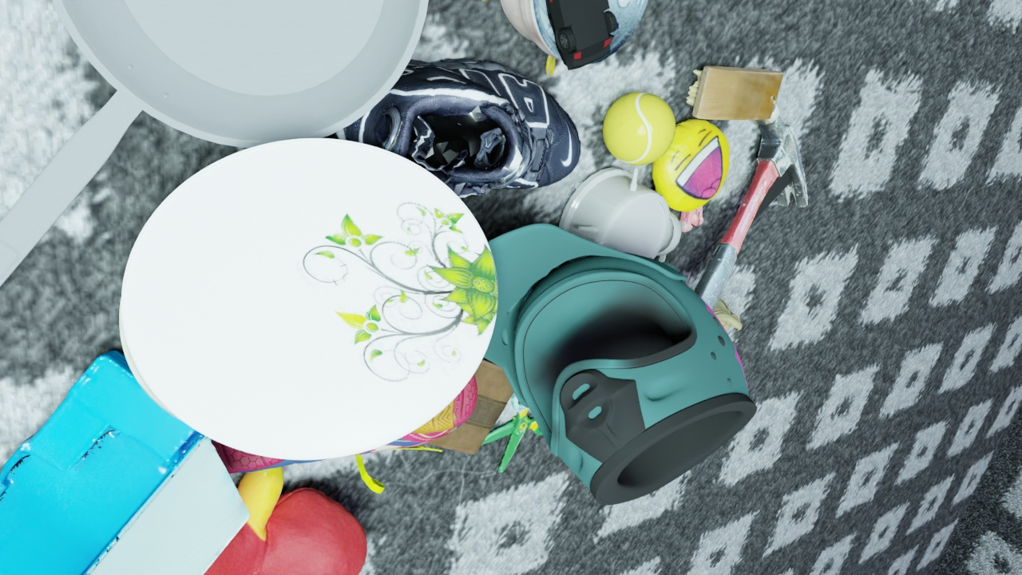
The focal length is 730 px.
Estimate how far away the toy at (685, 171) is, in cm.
74.4
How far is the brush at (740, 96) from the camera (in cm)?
74.1
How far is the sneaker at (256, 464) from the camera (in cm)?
58.5
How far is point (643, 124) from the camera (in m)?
0.634
